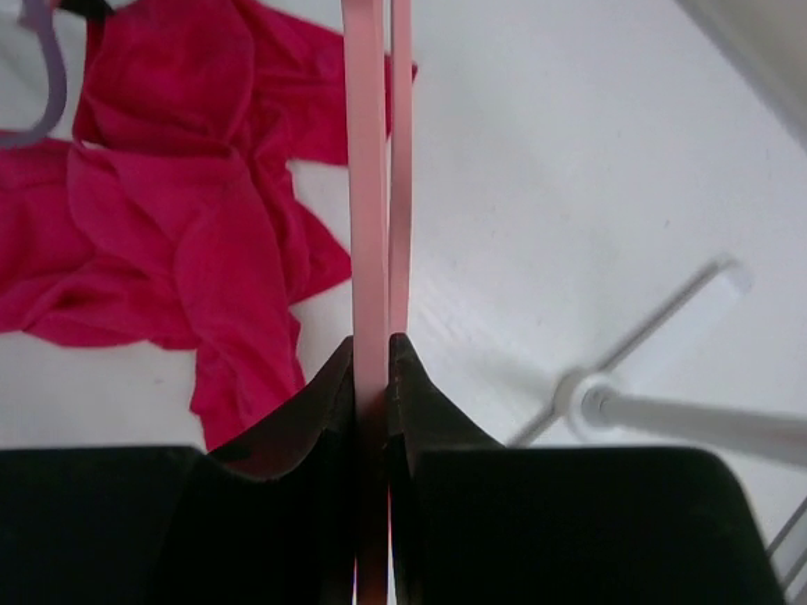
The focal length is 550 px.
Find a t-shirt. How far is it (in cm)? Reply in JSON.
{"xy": [187, 214], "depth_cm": 34.1}
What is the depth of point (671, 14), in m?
0.53
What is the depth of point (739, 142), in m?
0.53
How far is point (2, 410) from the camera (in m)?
0.39
